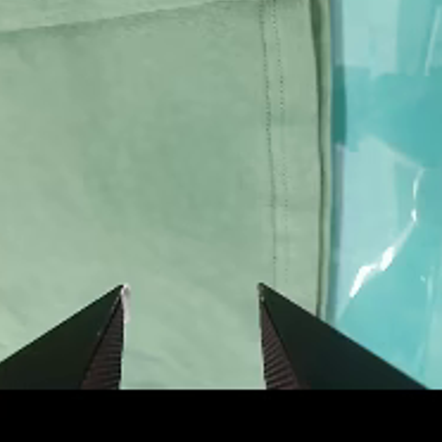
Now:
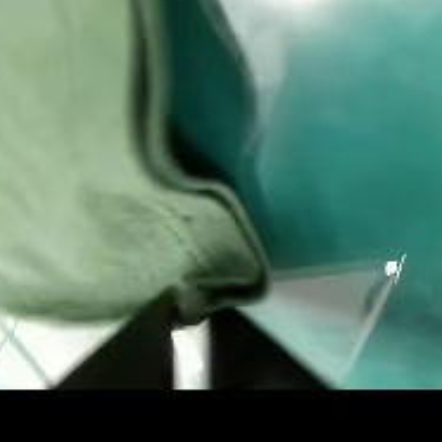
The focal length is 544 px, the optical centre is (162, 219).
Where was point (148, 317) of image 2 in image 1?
on the gripper
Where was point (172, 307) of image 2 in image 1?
on the gripper
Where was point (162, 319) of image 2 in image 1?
on the gripper
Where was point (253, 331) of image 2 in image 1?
on the gripper
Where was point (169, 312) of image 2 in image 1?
on the gripper
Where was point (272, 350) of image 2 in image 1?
on the gripper
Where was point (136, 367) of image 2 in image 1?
on the gripper
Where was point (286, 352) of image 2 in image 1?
on the gripper
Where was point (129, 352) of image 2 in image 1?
on the gripper
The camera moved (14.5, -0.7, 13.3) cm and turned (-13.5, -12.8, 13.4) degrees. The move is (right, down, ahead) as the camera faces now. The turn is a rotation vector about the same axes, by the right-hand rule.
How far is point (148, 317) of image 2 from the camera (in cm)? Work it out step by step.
Match in image 1: it moves with the camera, so can't triangulate
Depth ~ 13.9 cm
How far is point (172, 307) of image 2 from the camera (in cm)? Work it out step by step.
Match in image 1: it moves with the camera, so can't triangulate
Depth ~ 14.8 cm
